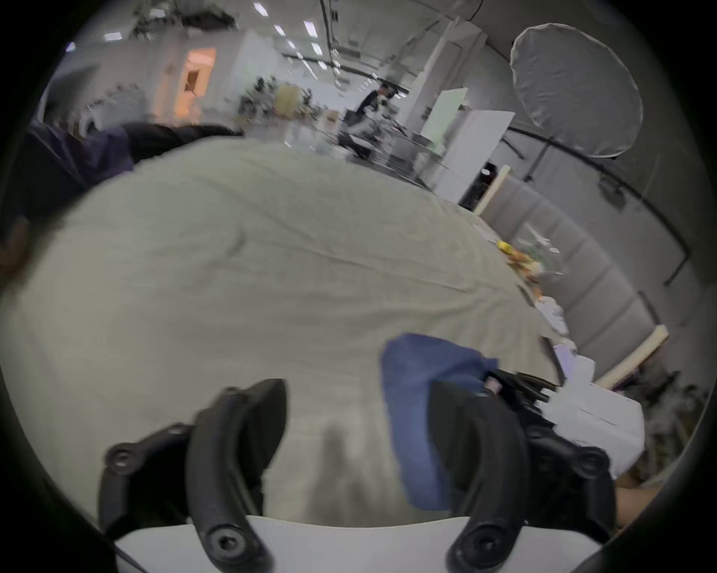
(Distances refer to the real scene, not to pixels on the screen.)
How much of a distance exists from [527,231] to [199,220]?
97.5 cm

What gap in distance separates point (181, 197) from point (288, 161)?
0.399 meters

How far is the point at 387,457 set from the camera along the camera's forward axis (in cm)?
14.5

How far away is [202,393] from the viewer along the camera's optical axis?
12.6cm

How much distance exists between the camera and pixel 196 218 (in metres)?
0.258

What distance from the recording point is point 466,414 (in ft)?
0.222

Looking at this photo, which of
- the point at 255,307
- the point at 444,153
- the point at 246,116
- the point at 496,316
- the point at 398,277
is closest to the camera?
the point at 255,307

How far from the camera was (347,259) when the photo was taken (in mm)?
314

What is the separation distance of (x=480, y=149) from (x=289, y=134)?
3.532 meters

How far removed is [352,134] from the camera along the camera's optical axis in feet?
10.695

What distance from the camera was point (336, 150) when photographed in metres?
2.773

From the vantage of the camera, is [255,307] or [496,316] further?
[496,316]

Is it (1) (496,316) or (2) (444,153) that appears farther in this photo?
(2) (444,153)

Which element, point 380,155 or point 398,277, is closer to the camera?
point 398,277

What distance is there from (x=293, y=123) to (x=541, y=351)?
6.851 meters

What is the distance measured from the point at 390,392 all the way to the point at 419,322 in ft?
0.392

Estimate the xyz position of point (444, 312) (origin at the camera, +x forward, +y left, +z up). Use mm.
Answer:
(314, -134, -39)

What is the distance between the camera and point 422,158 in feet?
12.418

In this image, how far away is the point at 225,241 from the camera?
0.812ft

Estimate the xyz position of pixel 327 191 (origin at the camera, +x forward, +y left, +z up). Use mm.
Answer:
(483, 77, 235)

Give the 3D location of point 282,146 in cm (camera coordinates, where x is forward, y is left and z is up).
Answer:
(72.5, 32.0, 59.2)

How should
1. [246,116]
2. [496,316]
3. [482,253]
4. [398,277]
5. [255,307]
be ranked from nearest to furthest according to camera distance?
[255,307] → [398,277] → [496,316] → [482,253] → [246,116]

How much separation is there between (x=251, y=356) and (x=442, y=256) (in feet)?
1.395
